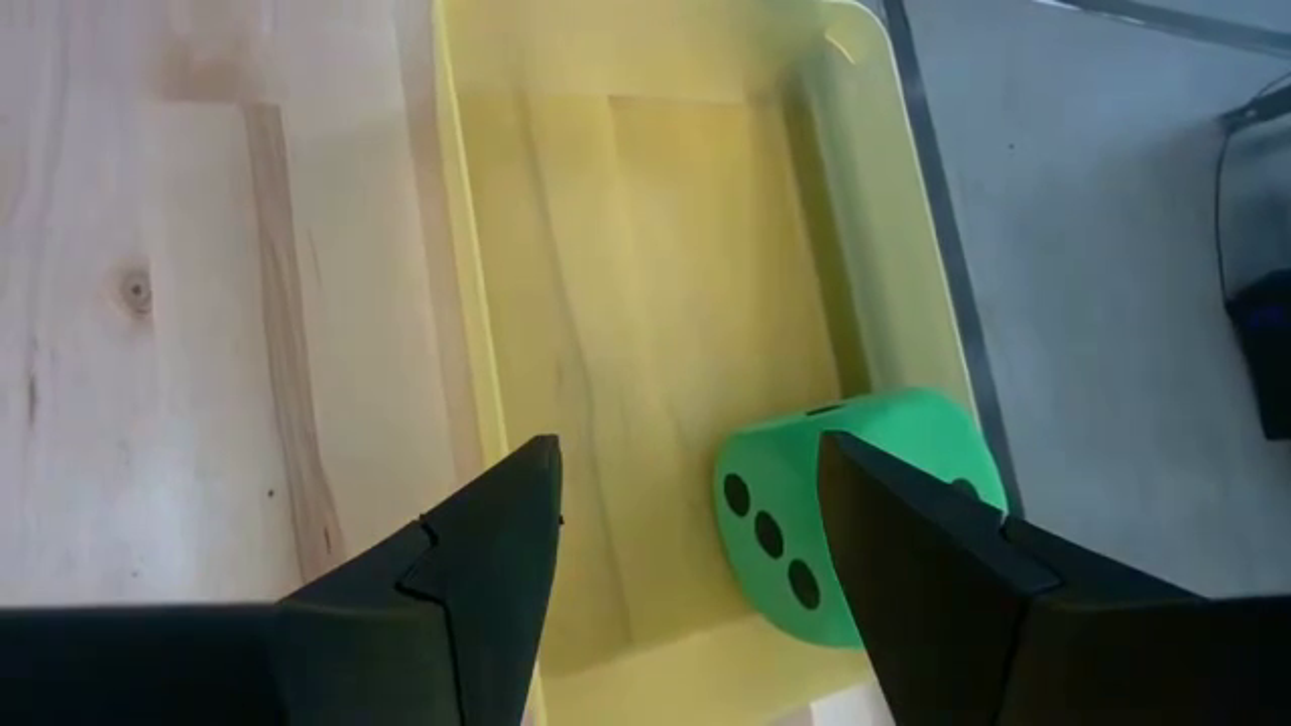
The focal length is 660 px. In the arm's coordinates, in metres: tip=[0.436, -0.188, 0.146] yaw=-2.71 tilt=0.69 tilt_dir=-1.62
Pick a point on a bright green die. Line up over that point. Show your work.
Bright green die: at (912, 422)
Where the gripper would land: (527, 501)
Error right in the image ≈ 0.115 m
Error up in the image ≈ 0.026 m
Image right, in the arm's axes = (cos(yaw), sin(yaw)) = (cos(-2.71), sin(-2.71)) = (-0.908, -0.418)
Image up, in the arm's axes = (-sin(yaw), cos(yaw)) = (0.418, -0.908)
Move = error right * image right + error up * image up = 0.115 * (-0.908, -0.418) + 0.026 * (0.418, -0.908) = (-0.094, -0.072) m
Target = tip + move = (0.436, -0.188) + (-0.094, -0.072) = (0.342, -0.260) m
Length of the move = sqrt((-0.094)^2 + (-0.072)^2) = 0.118 m
Lined up before the move (within 0.02 m)? 0.118 >= 0.02, so no
